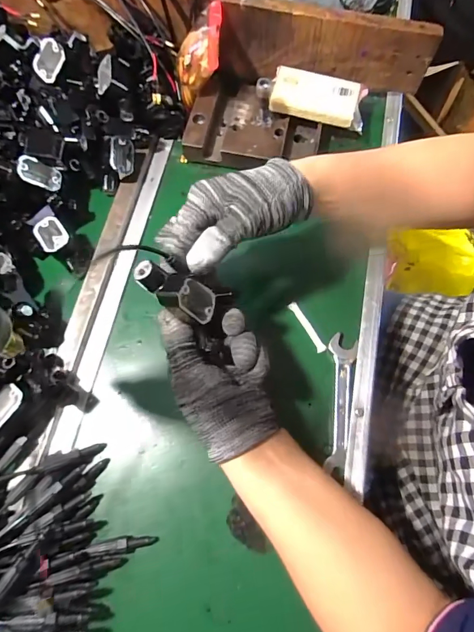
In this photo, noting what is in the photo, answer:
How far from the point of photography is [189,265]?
297 millimetres

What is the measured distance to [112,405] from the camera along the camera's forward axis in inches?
14.84

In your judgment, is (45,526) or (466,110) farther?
(466,110)

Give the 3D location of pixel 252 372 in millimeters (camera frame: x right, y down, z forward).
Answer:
(14, 44, 297)

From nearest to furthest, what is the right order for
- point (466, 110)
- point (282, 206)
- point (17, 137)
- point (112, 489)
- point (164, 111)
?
point (282, 206) → point (112, 489) → point (17, 137) → point (164, 111) → point (466, 110)

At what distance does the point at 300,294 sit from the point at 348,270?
5.8 cm

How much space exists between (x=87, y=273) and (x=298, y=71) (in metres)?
0.326

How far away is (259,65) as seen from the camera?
1.567 ft

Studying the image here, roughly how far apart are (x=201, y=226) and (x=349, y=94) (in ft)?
0.898

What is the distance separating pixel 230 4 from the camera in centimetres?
41.4

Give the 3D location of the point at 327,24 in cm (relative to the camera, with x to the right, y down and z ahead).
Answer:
(9.8, -30.6, 41.1)

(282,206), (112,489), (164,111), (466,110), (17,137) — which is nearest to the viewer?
(282,206)

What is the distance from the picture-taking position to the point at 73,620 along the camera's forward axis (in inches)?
11.63

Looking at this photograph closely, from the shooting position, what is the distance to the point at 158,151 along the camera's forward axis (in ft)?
1.563

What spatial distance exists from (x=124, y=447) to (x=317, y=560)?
0.193 metres

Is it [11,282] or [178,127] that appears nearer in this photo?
[11,282]

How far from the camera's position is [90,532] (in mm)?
335

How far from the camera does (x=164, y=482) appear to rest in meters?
0.350

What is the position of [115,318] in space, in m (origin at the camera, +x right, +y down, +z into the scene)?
(-0.121, 0.003, 0.408)

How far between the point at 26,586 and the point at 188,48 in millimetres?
523

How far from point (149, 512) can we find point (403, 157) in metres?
0.382

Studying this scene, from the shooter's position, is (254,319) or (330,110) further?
(330,110)

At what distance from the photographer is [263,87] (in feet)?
1.349
